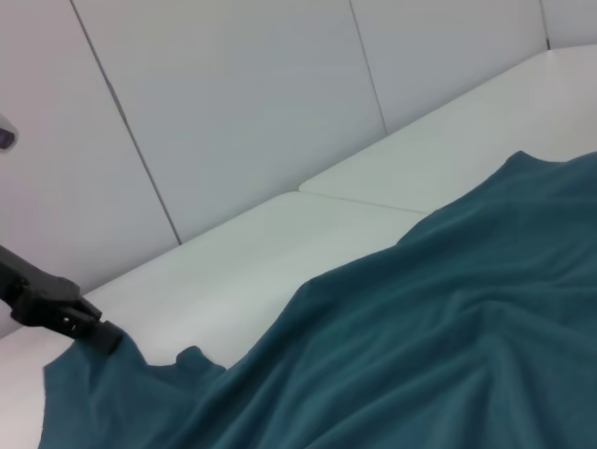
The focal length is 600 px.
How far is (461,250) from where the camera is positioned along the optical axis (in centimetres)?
51.8

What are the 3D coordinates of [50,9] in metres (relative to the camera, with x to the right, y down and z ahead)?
(-0.288, -0.250, 0.710)

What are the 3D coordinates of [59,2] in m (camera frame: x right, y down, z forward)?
(-0.279, -0.259, 0.713)

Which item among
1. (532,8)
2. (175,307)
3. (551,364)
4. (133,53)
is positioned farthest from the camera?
(532,8)

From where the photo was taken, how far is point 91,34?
737mm

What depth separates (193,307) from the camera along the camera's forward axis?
0.615m

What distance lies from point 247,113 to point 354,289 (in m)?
0.430

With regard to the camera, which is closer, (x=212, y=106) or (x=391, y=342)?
(x=391, y=342)

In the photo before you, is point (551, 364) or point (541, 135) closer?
point (551, 364)

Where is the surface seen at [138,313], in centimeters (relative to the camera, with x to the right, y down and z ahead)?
(-17.3, 9.6, 65.6)

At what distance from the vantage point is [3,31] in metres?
0.691

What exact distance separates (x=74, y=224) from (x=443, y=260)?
477mm

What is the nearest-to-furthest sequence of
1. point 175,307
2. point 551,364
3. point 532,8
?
point 551,364 → point 175,307 → point 532,8

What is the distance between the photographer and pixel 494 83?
3.453 ft

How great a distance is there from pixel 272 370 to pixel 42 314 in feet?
0.632

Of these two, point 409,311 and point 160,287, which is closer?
point 409,311

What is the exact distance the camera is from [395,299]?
47.9cm

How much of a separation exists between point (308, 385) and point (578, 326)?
0.176 meters

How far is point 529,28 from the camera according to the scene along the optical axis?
43.23 inches

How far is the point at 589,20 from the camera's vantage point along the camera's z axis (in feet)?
3.376

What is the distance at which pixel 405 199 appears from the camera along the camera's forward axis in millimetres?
691

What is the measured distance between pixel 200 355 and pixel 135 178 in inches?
14.09

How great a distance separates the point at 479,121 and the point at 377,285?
458 mm
